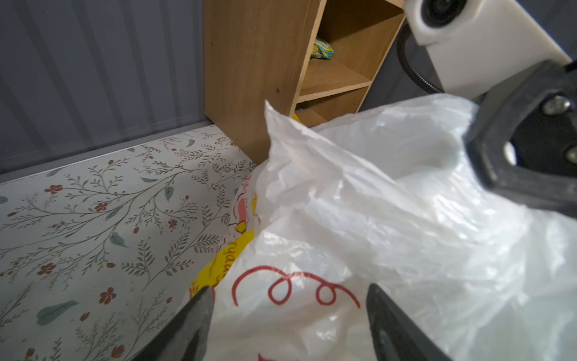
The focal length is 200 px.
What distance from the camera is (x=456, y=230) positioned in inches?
2.83

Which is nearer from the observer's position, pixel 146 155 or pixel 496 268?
pixel 496 268

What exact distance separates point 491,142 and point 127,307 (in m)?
0.35

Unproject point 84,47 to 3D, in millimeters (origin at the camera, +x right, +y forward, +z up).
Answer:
(-312, 308, 190)

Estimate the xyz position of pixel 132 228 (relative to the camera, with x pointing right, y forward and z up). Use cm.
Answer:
(-23.3, 30.2, -6.7)

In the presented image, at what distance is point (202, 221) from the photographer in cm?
33.6

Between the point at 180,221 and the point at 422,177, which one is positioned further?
the point at 180,221

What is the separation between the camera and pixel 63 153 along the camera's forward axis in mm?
367

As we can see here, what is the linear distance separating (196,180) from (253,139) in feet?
0.45

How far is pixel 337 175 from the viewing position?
81mm

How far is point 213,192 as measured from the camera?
14.90 inches

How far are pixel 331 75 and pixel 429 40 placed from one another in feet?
1.20

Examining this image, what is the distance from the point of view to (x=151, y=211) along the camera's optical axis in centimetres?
32.5

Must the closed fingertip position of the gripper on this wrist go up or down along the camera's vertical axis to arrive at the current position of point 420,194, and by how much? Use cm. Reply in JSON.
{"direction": "up", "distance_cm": 4.6}

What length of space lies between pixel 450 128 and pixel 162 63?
485 millimetres

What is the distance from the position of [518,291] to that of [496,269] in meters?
0.01

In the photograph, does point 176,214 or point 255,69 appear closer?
point 176,214

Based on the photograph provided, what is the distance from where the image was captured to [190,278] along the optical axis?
0.28 metres

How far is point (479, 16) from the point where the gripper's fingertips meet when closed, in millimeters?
170

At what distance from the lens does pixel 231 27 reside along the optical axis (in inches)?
14.04

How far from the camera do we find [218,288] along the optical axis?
87 mm

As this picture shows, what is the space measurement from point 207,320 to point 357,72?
0.60 m

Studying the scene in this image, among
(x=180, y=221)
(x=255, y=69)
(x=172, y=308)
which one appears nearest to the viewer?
(x=172, y=308)

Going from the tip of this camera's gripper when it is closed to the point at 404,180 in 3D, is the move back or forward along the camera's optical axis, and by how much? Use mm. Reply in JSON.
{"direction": "back", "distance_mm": 19}

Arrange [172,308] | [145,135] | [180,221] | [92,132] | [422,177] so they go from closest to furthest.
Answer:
[422,177] → [172,308] → [180,221] → [92,132] → [145,135]

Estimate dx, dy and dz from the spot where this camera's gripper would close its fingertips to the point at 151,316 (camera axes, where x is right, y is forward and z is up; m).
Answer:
(-0.164, 0.148, -0.101)

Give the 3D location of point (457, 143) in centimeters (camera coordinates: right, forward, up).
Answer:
(6.0, 7.2, 1.2)
